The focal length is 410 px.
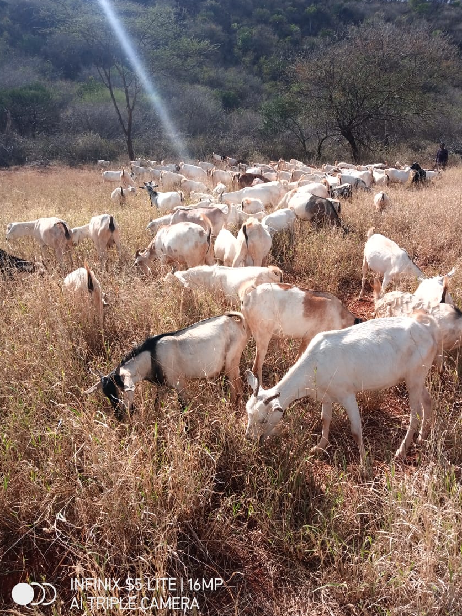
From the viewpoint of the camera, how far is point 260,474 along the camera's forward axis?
272cm

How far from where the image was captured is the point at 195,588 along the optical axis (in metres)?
2.19

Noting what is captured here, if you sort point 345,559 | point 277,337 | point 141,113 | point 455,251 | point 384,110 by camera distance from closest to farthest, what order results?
point 345,559 < point 277,337 < point 455,251 < point 384,110 < point 141,113

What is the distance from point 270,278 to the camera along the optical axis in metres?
4.45

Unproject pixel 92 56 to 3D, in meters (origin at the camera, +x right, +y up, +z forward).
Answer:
(-11.36, 20.65, 33.32)

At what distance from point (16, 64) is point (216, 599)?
3784 centimetres

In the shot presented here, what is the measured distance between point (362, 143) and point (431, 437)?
22062 millimetres

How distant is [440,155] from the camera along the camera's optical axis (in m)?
17.9

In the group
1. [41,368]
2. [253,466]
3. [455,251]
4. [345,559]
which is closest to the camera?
[345,559]

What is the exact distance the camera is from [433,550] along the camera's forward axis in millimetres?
2074

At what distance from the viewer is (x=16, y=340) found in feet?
13.0

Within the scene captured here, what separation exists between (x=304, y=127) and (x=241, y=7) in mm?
27537

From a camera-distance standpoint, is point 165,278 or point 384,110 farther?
point 384,110

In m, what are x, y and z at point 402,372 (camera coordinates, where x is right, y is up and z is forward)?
(1.31, -0.49, 3.10)

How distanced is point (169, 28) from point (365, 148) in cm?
1269

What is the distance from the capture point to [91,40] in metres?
21.1

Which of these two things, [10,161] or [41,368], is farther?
[10,161]

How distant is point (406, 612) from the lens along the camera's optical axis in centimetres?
194

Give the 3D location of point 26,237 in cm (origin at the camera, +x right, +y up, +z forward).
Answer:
(-397, 136, 791)

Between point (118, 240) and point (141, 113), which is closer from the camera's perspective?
point (118, 240)

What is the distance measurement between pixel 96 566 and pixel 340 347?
207 cm

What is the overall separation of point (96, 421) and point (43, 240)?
16.8 feet

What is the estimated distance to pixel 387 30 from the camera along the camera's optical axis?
21.8 metres
